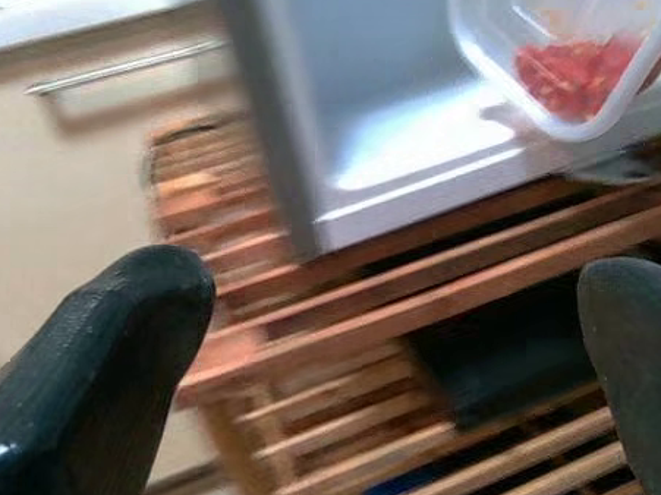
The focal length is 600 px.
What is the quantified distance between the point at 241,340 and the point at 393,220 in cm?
12.0

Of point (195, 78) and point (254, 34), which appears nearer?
point (254, 34)

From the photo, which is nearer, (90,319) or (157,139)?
(90,319)

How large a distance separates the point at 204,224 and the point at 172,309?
37.6 centimetres

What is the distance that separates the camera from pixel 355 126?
0.435m

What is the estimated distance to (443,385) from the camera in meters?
0.454

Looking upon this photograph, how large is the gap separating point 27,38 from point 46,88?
0.183 ft

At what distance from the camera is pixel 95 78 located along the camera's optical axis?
2.221 feet

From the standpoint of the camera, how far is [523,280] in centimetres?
33.3

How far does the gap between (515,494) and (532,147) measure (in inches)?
10.08

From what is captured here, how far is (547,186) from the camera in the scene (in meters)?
0.387

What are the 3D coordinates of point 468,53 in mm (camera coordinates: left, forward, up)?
(-93, 392, 131)

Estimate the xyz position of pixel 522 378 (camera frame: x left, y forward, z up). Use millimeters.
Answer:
(-146, 450, -99)

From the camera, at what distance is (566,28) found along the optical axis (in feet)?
1.098

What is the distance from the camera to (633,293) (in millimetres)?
82

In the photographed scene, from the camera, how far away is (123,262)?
0.084 metres

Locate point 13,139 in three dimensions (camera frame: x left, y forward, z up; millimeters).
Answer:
(367, 686, 125)

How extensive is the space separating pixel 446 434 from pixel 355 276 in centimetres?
16.7

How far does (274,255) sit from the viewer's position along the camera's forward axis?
14.85 inches

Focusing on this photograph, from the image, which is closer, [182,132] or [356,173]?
[356,173]

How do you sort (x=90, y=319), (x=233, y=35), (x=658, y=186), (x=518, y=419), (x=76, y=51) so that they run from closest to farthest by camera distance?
(x=90, y=319) < (x=233, y=35) < (x=658, y=186) < (x=518, y=419) < (x=76, y=51)

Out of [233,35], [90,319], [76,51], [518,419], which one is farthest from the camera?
[76,51]

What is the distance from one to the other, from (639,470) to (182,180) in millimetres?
485
